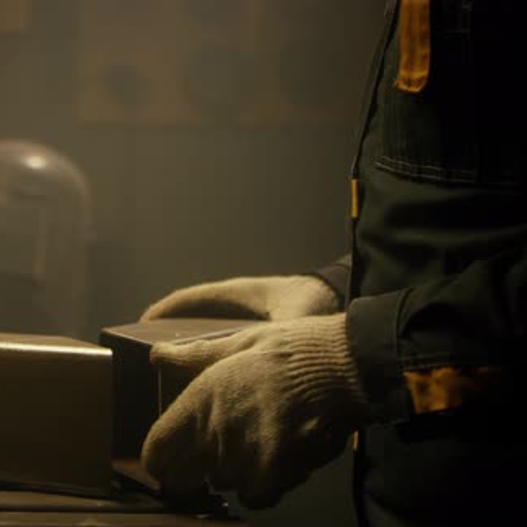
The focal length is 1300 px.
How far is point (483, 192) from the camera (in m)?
0.912
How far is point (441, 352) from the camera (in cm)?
86.5
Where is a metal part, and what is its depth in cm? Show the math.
Pixel: (147, 376)
Endpoints: (114, 456), (186, 319)
Size in the image = √((186 − 114)² + (456 − 319)²) = 155 px
Real size ≈ 13.2 cm
Depth = focal length × real size / size in the image = 1300 × 13.2 / 155 = 110.7 cm
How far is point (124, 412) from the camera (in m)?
1.124
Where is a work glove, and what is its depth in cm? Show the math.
Pixel: (257, 410)
Endpoints: (148, 470), (350, 357)
Size in the image = √((350 − 148)² + (470 − 357)²) = 231 px
Real size ≈ 16.6 cm
Depth = focal length × real size / size in the image = 1300 × 16.6 / 231 = 93.4 cm
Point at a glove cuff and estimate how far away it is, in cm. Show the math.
Pixel: (326, 366)
Endpoints: (304, 317), (355, 423)
Size in the image = √((355 − 304)² + (423 − 317)²) = 118 px
Real size ≈ 8.2 cm
Depth = focal length × real size / size in the image = 1300 × 8.2 / 118 = 90.3 cm
